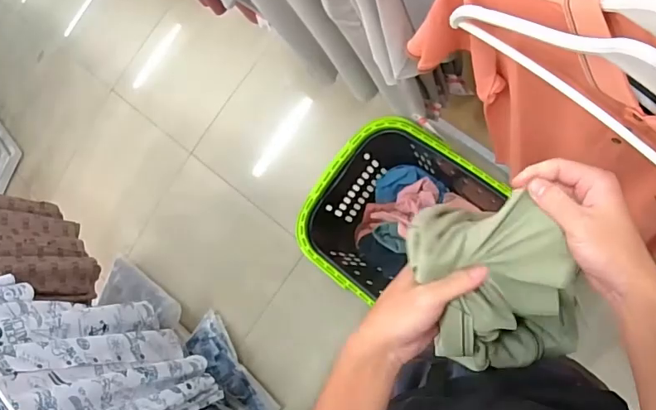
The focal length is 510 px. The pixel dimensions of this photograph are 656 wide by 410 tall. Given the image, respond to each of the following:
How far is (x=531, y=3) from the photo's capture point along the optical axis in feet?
1.340

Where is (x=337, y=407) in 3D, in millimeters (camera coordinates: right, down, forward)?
(6, 171, 408)

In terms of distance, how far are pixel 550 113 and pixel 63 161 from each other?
2.213 meters

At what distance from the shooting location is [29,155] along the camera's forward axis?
7.874ft

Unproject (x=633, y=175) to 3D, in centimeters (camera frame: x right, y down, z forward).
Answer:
(35.2, -5.2, 52.1)

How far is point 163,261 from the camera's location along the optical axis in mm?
1814

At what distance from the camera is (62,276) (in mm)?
1339

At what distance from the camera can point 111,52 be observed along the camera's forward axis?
2.287 m

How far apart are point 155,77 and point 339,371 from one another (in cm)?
189.1

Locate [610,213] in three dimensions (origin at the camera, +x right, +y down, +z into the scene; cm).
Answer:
(21.4, -0.3, 34.8)

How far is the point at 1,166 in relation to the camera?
7.536ft

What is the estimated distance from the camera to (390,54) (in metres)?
0.706

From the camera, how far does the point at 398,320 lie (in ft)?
1.364

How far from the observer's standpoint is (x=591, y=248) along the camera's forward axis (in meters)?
0.347

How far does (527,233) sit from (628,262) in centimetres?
8.7
